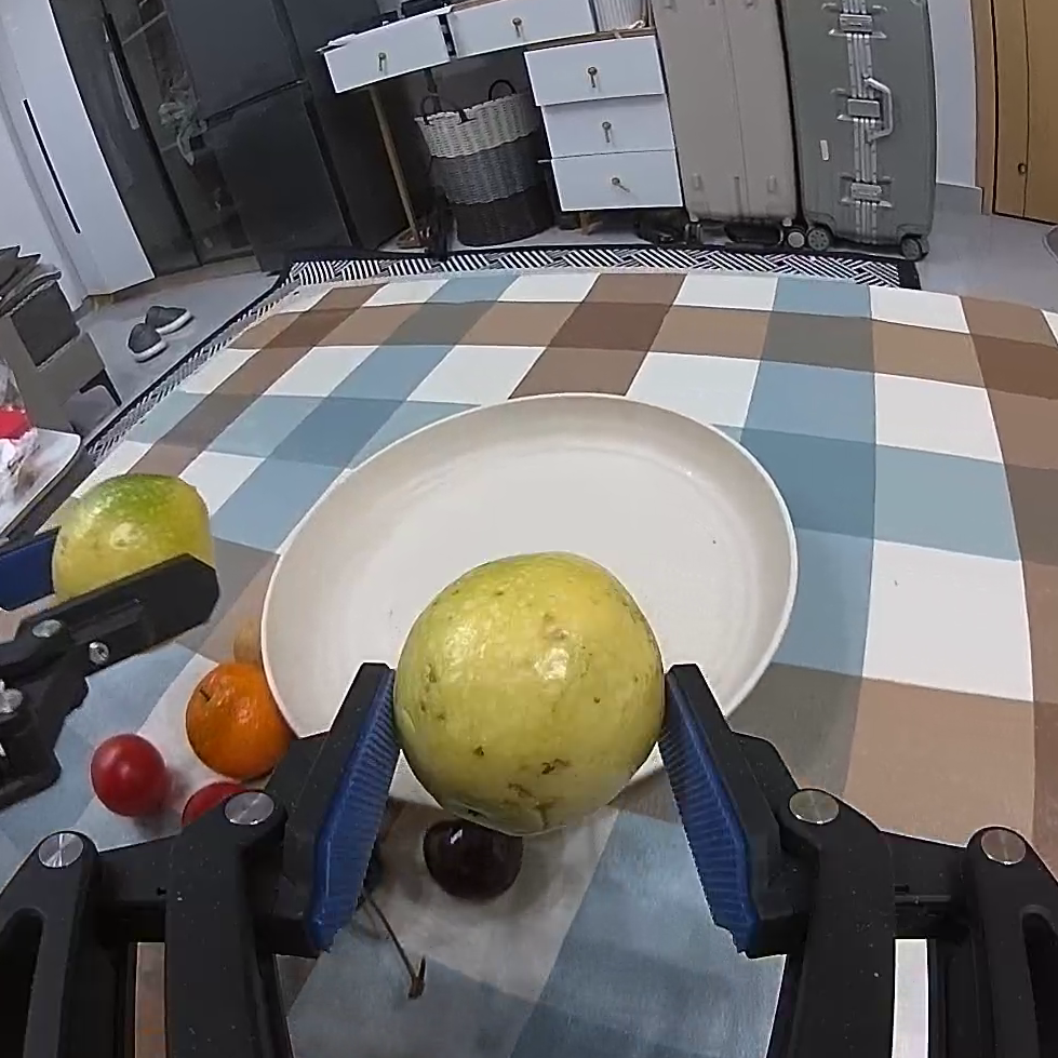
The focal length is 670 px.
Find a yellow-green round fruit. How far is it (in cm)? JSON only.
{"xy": [529, 692], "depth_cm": 10.2}
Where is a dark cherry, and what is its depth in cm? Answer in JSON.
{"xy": [470, 859], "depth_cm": 19.0}
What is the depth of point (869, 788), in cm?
19.7
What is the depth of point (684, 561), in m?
0.288
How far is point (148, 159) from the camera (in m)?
2.499
